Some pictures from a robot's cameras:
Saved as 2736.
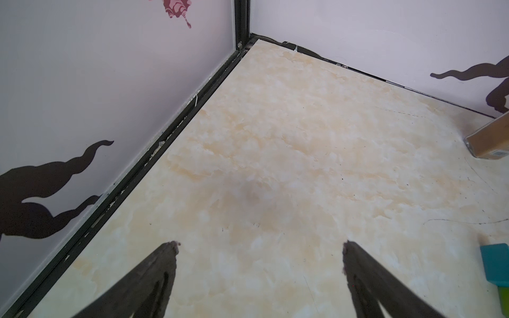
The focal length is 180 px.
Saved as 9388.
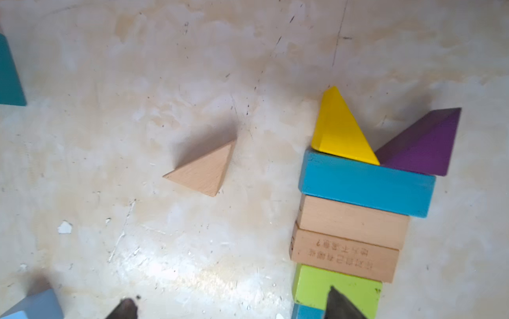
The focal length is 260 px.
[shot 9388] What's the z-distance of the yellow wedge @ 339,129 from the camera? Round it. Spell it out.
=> eighteen centimetres
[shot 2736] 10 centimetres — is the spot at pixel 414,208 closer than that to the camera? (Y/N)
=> N
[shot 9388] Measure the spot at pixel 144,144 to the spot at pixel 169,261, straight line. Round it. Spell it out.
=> nine centimetres
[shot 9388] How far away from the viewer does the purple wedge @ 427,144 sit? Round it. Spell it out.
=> eighteen centimetres
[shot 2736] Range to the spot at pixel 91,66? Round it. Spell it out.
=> twenty-two centimetres
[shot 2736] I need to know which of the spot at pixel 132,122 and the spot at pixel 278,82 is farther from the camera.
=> the spot at pixel 278,82
